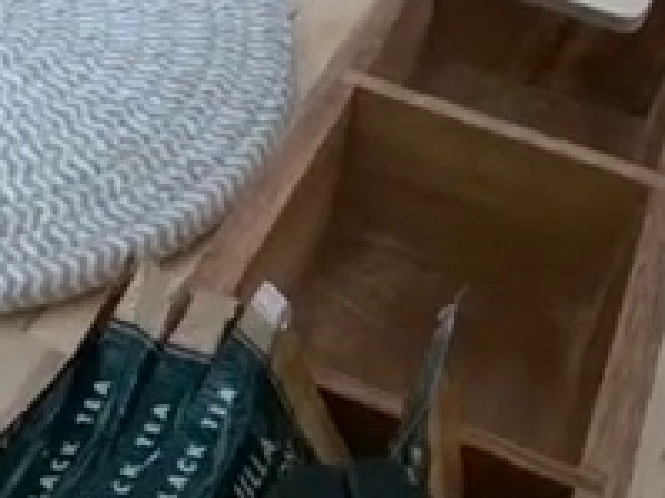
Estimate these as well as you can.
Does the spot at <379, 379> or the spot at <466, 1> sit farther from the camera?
spot at <466, 1>
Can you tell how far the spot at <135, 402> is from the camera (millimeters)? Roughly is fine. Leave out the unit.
140
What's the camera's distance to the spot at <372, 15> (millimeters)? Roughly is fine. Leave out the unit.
249
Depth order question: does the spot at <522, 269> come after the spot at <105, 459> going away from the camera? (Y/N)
Y
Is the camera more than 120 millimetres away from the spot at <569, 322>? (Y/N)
Y
